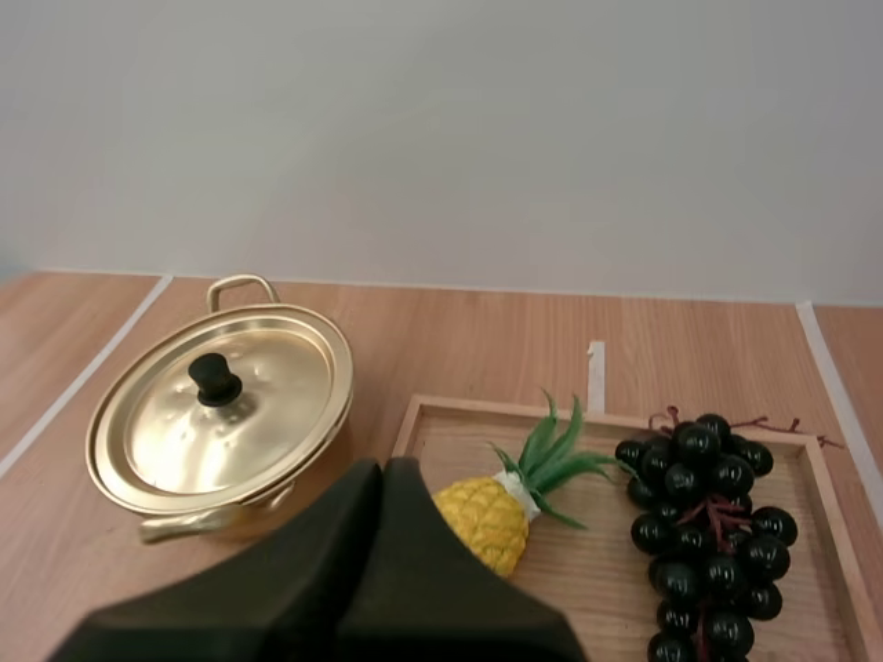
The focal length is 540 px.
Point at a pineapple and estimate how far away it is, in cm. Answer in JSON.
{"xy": [489, 510], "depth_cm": 27.3}
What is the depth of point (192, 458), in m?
0.311
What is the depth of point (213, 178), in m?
0.475
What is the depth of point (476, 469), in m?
0.356
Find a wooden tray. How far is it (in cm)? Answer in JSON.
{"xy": [589, 573], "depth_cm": 30.0}
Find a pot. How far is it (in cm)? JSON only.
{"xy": [218, 435], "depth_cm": 31.8}
